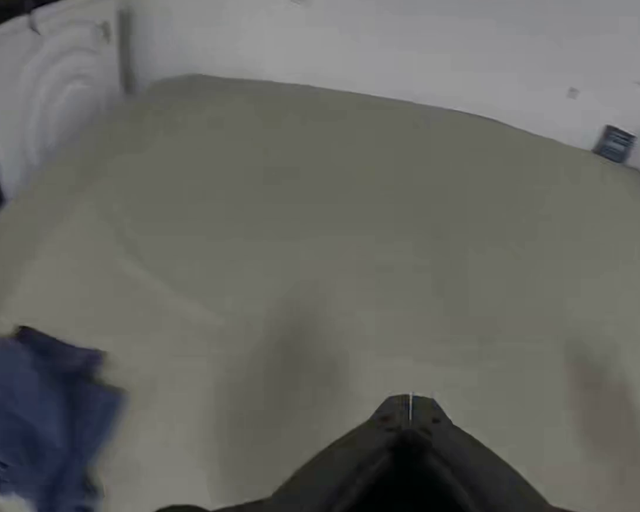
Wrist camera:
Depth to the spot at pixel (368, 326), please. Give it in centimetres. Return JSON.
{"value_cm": 35.9}
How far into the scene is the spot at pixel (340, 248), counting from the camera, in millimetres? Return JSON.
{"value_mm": 443}
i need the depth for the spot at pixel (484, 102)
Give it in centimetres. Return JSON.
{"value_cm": 96.6}
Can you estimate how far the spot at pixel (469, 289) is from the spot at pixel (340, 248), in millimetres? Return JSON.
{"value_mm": 181}
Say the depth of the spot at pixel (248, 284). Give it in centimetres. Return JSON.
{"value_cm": 39.1}
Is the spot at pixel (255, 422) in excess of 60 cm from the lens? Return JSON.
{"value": false}
